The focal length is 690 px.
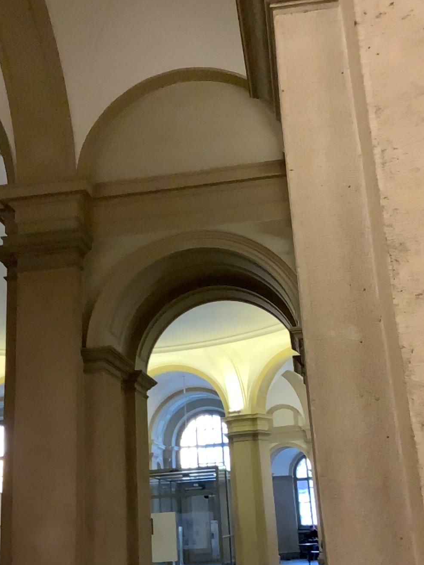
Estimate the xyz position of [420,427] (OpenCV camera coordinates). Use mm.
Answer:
(398, 277, 1300)

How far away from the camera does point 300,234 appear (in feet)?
5.50

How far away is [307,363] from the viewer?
1.55 meters

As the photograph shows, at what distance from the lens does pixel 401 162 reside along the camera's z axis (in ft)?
4.86

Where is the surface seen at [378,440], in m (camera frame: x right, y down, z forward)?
(0.36, 0.34, 1.48)

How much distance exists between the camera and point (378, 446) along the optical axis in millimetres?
1478

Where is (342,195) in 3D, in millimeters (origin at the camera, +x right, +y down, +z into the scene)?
(316, -211, 1671)

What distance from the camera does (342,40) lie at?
1.76 m

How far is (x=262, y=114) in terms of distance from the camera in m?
2.15

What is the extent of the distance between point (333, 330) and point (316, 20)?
2.75ft

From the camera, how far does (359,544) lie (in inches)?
56.4

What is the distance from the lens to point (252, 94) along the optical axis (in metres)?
2.15

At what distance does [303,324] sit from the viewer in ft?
5.32
